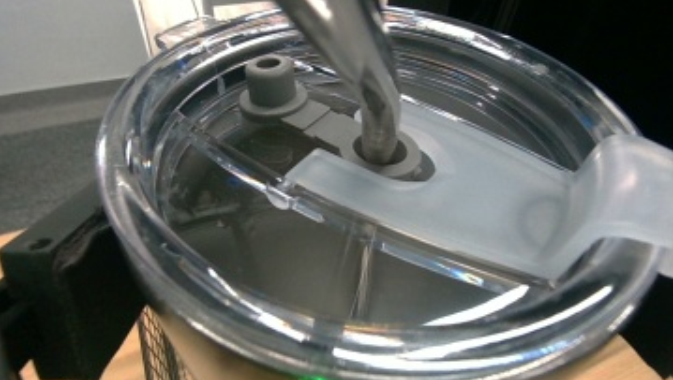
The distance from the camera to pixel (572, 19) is 1.26 metres.
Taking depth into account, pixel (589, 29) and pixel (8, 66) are 1.94 metres apart.
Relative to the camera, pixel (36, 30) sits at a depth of 1.38 metres.
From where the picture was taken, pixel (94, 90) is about 1.57 metres away.
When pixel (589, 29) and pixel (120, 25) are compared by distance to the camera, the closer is pixel (589, 29).
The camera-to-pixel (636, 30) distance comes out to 1.08 metres.
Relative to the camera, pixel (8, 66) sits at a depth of 1.42 metres.
